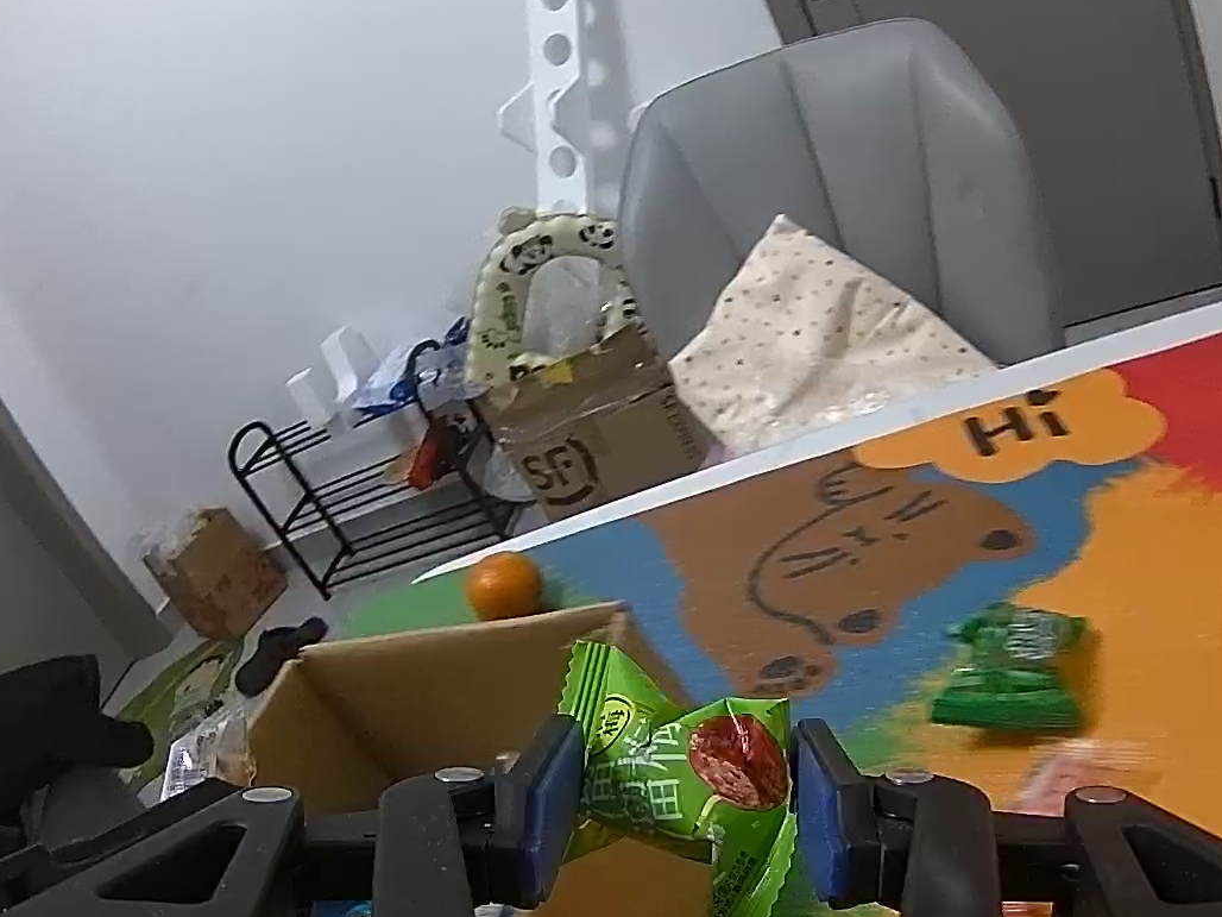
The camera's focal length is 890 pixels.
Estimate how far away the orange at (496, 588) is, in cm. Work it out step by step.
Actual size ≈ 4.3 cm
Endpoints: (465, 595), (543, 578)
Size in the image = √((543 − 465)² + (595 − 578)²) = 80 px
Distance = focal length × actual size / size in the image = 890 × 4.3 / 80 = 47.8 cm
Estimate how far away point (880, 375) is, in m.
0.91
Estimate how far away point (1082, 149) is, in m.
1.63
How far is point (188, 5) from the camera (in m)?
1.54
